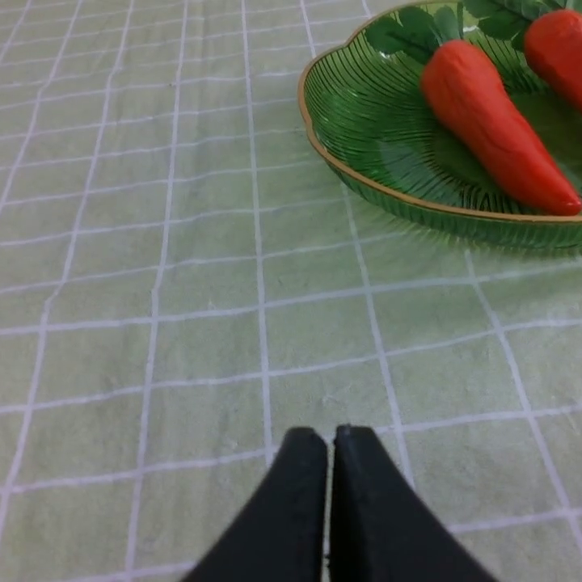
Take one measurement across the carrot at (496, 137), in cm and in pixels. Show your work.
Actual size ≈ 2.9 cm
Edge pixels: (473, 153), (524, 119)
Apparent size = √((524 - 473)² + (153 - 119)²) = 61 px
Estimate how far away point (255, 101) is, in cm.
47.4
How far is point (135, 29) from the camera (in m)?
0.580
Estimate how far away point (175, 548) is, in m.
0.243
